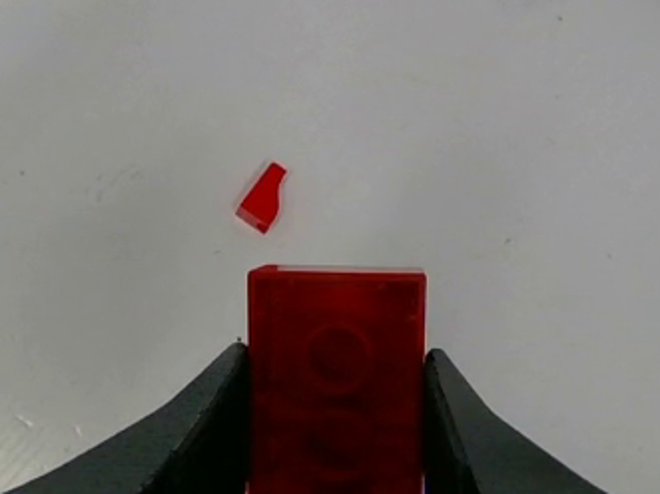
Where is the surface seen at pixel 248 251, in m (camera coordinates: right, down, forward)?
(-0.043, 0.003, 0.414)

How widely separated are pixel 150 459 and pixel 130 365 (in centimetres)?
30.4

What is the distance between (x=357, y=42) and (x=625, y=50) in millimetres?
189

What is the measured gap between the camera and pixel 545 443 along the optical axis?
42.7cm

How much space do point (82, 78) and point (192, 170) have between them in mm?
74

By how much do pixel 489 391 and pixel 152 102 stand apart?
24.1cm

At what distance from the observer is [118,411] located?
37.6 centimetres

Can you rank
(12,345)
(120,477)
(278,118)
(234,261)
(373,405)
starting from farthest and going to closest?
1. (278,118)
2. (234,261)
3. (12,345)
4. (373,405)
5. (120,477)

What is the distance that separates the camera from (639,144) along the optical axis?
1.635 feet

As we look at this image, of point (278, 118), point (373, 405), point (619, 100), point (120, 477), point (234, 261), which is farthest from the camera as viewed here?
point (619, 100)

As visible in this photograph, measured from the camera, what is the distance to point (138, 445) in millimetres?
96

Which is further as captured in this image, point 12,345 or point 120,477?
point 12,345

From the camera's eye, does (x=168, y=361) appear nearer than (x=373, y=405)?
No

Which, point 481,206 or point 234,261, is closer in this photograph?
point 234,261

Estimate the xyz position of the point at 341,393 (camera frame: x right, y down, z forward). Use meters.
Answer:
(0.002, 0.027, 0.142)

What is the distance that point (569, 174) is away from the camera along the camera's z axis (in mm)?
478

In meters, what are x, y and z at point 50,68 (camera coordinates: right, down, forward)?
(-0.145, -0.093, 0.414)

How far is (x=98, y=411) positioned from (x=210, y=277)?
0.085m

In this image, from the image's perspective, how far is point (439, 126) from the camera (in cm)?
46.4

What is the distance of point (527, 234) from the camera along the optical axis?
459 millimetres

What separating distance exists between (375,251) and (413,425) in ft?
0.954

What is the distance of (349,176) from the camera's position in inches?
17.33

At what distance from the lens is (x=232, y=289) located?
406mm
